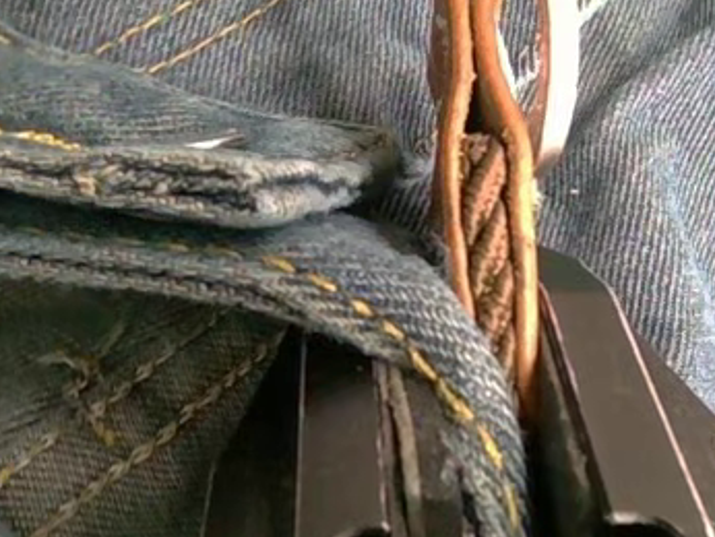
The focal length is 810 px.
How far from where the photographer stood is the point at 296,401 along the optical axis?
0.217 ft

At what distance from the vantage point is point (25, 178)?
0.233 feet

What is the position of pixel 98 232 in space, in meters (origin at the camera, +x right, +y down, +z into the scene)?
(-0.024, -0.003, 0.075)

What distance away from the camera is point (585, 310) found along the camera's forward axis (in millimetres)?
70

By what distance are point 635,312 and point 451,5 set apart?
0.143 ft

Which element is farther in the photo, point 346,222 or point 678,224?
point 678,224

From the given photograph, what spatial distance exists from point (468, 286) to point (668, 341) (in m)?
0.038

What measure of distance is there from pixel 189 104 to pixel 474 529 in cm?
5.0

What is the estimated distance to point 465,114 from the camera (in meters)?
0.075

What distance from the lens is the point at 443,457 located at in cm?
6.2

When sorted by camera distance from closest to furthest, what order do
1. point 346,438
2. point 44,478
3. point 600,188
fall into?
point 346,438
point 44,478
point 600,188

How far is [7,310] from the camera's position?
84mm

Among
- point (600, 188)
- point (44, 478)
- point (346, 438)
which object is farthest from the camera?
point (600, 188)

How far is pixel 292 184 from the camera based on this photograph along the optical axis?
7.4cm

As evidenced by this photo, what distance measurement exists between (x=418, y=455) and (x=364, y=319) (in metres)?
0.012

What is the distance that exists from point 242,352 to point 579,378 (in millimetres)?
36

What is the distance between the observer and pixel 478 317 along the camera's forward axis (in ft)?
0.226

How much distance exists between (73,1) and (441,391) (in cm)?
7.7

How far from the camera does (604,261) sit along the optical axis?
99mm

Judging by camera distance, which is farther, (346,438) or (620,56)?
(620,56)

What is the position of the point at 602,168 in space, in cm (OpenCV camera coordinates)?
(3.2, -1.3, 10.5)

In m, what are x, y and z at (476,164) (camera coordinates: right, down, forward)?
(0.011, -0.010, 0.074)
